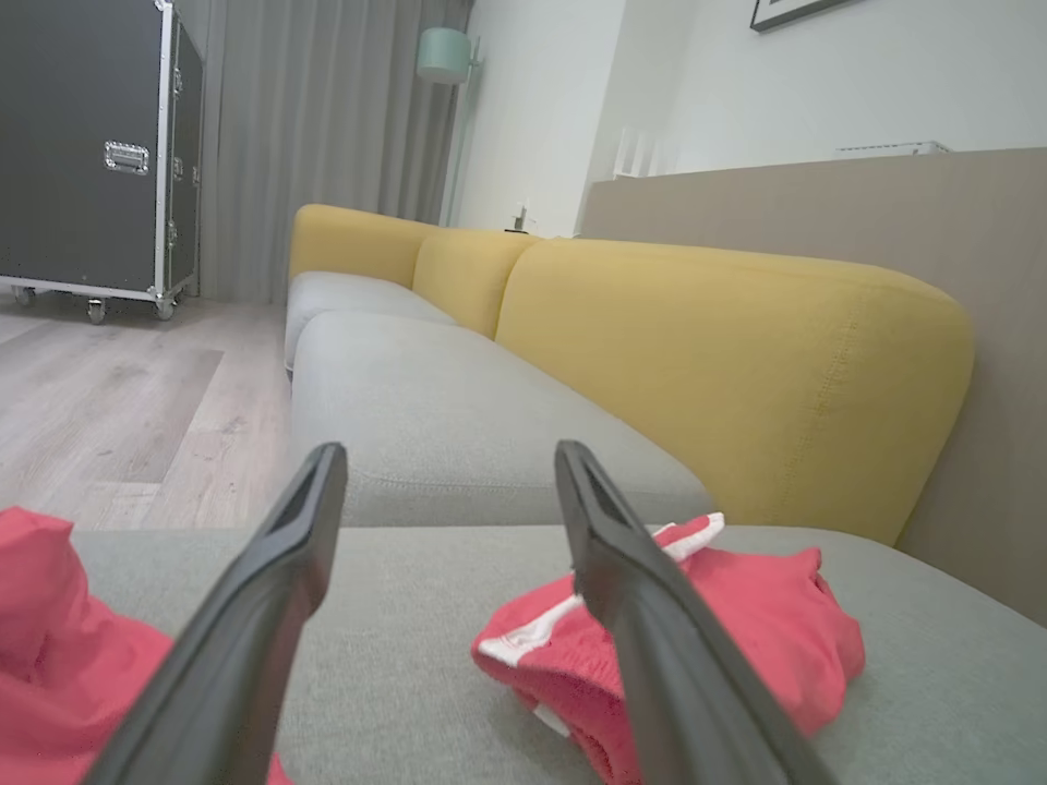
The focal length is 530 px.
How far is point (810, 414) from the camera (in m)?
0.706
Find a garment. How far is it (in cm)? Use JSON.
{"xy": [541, 650], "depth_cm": 23.9}
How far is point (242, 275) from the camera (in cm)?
332.3
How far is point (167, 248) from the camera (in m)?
2.279
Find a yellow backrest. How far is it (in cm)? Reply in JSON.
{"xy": [779, 363], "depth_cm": 74.2}
